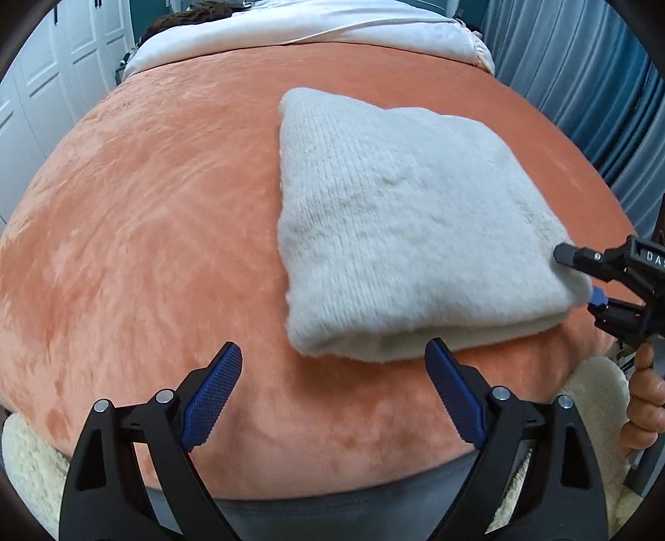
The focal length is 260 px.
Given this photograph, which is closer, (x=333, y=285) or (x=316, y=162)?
(x=333, y=285)

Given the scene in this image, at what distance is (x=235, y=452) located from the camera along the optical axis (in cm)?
11.6

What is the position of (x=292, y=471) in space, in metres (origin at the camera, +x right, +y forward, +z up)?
(-0.023, 0.115, -0.116)

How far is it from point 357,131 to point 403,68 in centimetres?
63.1

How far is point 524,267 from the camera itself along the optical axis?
14.1 cm

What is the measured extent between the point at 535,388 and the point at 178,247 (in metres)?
0.316

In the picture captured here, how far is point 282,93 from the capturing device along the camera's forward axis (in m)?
0.345

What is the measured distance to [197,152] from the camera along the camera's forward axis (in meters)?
0.250

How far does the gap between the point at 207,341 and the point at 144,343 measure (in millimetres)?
51

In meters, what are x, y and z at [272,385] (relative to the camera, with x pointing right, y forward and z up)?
(-0.036, 0.139, -0.067)

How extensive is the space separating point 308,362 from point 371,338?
1.83 inches

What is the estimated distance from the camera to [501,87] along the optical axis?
29.04 inches

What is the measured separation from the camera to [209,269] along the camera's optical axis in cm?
17.5

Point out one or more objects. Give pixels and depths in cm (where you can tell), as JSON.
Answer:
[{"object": "white duvet", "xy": [332, 24]}, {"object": "orange blanket", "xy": [157, 233], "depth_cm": 18.7}, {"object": "cream fleecy rug", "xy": [24, 457]}]

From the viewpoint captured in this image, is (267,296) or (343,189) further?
(267,296)

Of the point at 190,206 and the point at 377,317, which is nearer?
the point at 377,317

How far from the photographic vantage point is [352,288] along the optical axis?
4.47 inches

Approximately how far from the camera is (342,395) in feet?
0.461
